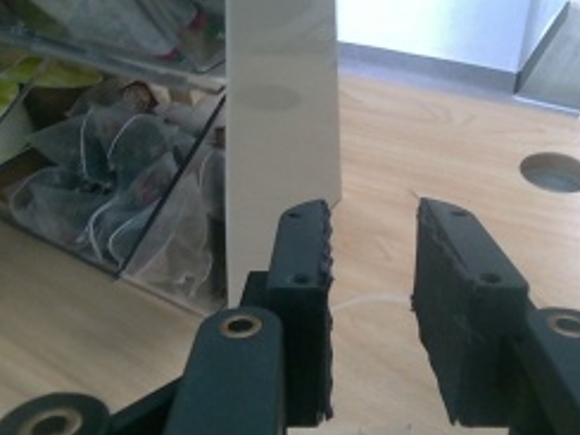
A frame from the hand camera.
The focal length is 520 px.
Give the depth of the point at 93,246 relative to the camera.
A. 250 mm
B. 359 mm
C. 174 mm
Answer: A
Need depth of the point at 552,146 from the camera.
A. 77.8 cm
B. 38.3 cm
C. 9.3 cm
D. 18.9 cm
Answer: B
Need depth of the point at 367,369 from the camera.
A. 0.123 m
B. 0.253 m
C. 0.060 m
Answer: B
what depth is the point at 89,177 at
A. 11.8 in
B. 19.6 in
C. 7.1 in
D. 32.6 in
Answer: A
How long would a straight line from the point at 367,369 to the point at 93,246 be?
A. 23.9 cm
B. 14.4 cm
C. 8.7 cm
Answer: B
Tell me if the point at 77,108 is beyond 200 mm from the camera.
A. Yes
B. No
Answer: A
